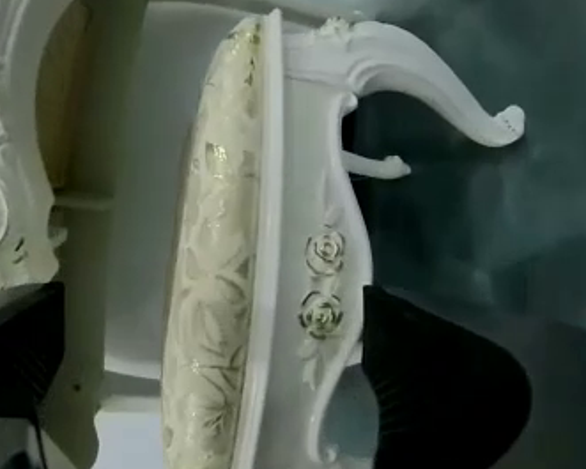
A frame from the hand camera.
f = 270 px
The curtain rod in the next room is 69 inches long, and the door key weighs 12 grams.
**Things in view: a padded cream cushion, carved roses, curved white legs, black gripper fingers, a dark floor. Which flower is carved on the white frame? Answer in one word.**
Rose

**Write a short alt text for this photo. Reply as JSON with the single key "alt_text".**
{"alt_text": "Sideways view of ornate white furniture with a padded seat, beside black gripper fingers"}

**How far away from the viewer does the stool @ 248,158 sit?**
14.6 centimeters

**Tell which is farther away: the spot at 365,268 or the spot at 206,257.**
the spot at 365,268

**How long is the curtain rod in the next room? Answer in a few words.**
69 inches

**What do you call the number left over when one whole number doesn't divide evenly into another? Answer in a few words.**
The remainder

**In three-dimensional space, how far apart are the stool @ 248,158 and the spot at 250,259?**
5.6 centimeters

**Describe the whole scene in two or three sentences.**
The view is turned sideways and shows an ornate white piece of seating with a cream patterned cushion, carved roses and curved legs. More white furniture stands on the left, and the floor on the right is dark and glossy. Two black gripper fingers reach in from the lower left and lower right.

